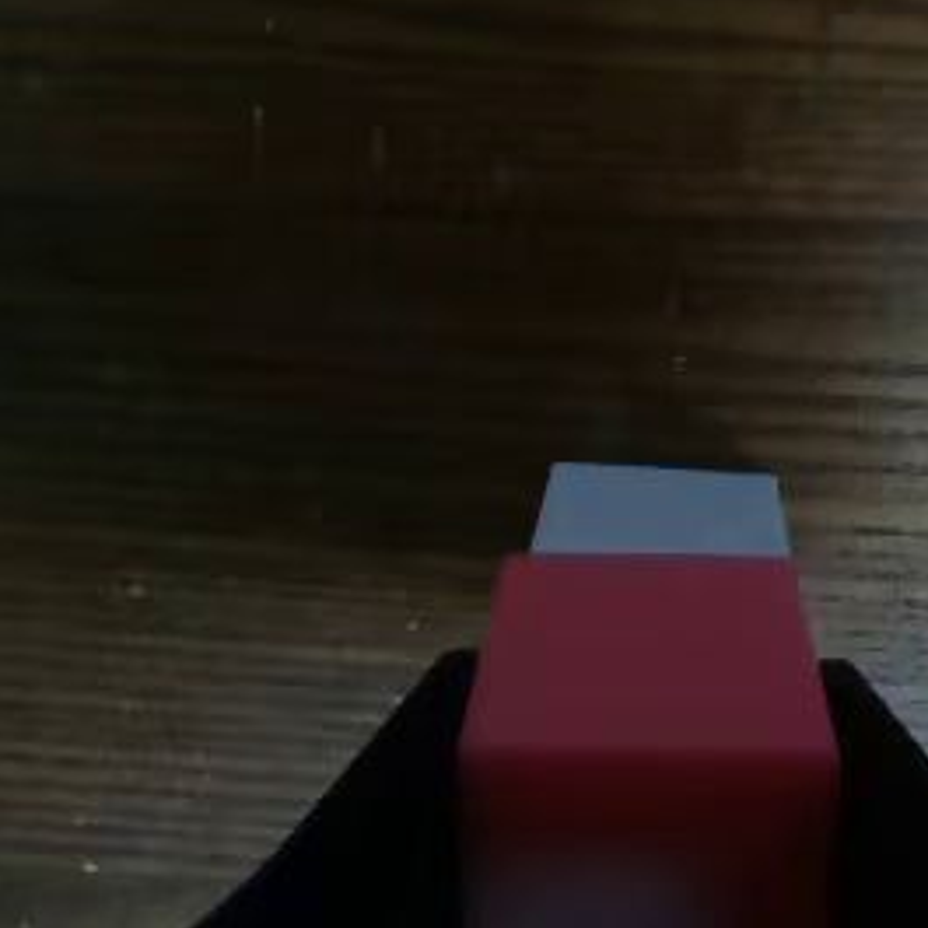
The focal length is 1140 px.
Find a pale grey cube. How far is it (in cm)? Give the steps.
Location: (660, 513)
Endpoints: (541, 507), (783, 513)
Apparent size = sqrt((783 - 541)^2 + (513 - 507)^2) = 242 px
True size: about 2.5 cm
Distance = focal length * true size / apparent size = 1140 * 2.5 / 242 = 11.8 cm
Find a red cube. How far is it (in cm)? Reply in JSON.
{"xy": [646, 705], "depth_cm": 8.1}
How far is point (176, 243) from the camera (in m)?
0.13
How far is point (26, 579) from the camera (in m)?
0.14
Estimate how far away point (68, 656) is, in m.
0.14
